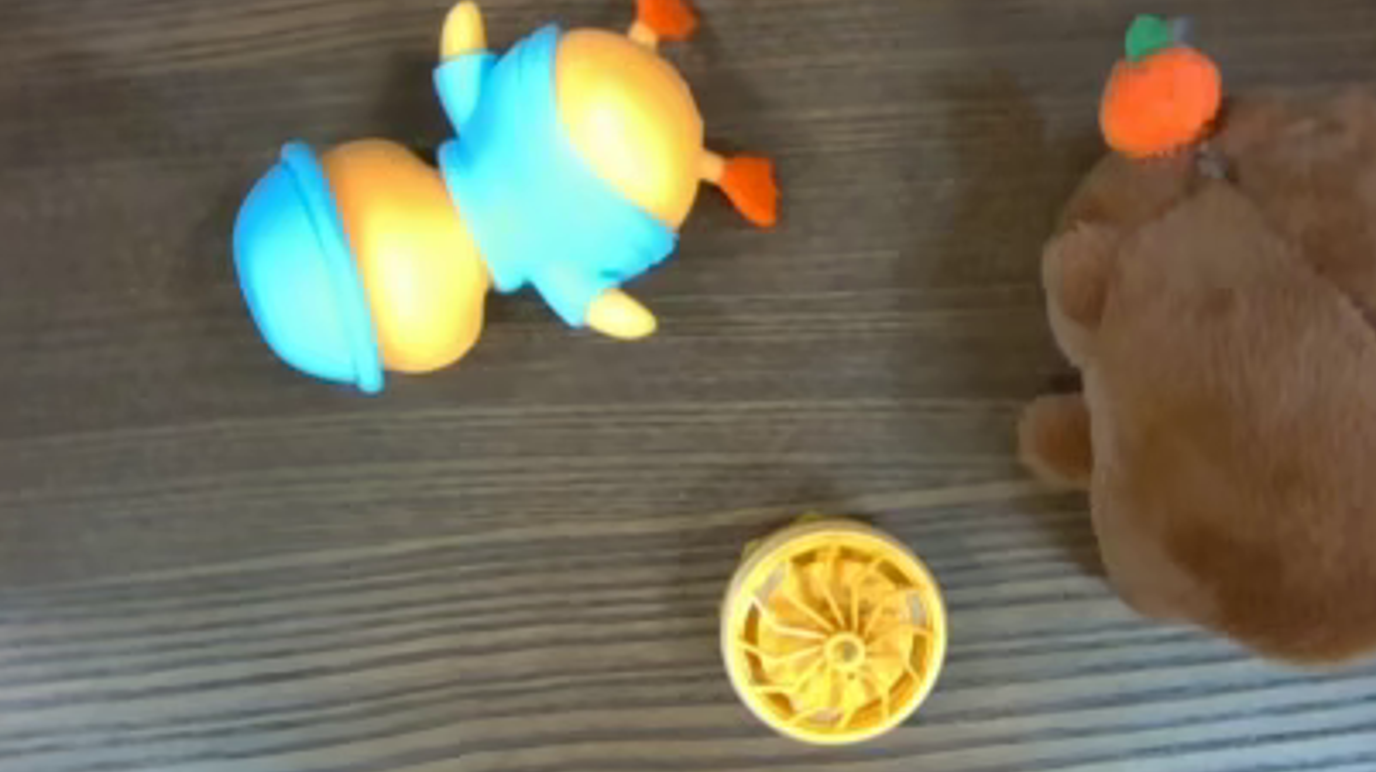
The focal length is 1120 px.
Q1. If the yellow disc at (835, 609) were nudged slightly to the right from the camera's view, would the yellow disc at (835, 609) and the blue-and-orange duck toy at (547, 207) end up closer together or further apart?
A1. Further apart

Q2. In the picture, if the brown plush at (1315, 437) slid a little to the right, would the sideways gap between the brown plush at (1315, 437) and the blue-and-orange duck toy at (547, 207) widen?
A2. Yes

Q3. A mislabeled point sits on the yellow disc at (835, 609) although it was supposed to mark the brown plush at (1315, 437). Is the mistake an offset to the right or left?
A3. Left

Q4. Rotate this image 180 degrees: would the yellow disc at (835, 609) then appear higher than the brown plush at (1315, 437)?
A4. Yes

